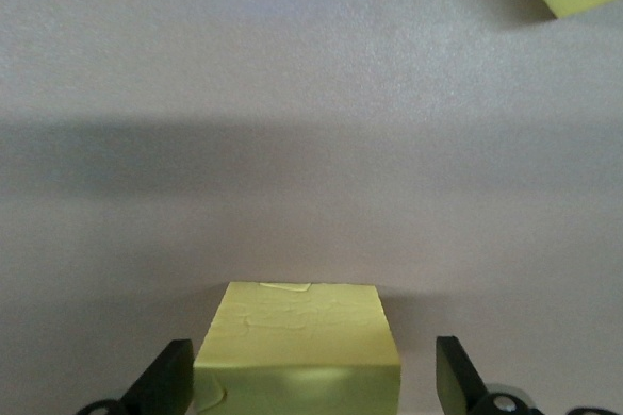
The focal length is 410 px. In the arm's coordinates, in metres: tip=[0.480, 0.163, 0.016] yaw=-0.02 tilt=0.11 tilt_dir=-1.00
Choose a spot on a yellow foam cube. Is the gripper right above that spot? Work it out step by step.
Yellow foam cube: at (296, 365)
Going straight down, the gripper lands at: (316, 344)
Offset right in the image: about -0.006 m
Offset up in the image: about 0.015 m, after correcting for the viewing angle (in raw pixels, the point is below the landing spot)
Image right, in the arm's axes = (cos(yaw), sin(yaw)) = (cos(-0.02), sin(-0.02)) = (1.000, -0.020)
Image up, in the arm's axes = (-sin(yaw), cos(yaw)) = (0.020, 1.000)
Move = offset right * image right + offset up * image up = -0.006 * (1.000, -0.020) + 0.015 * (0.020, 1.000) = (-0.006, 0.015) m
Goal = tip + move = (0.480, 0.163) + (-0.006, 0.015) = (0.474, 0.178) m
Length of the move = sqrt((-0.006)^2 + 0.015^2) = 0.016 m
Lined up (within 0.02 m)? 0.016 < 0.02, so yes
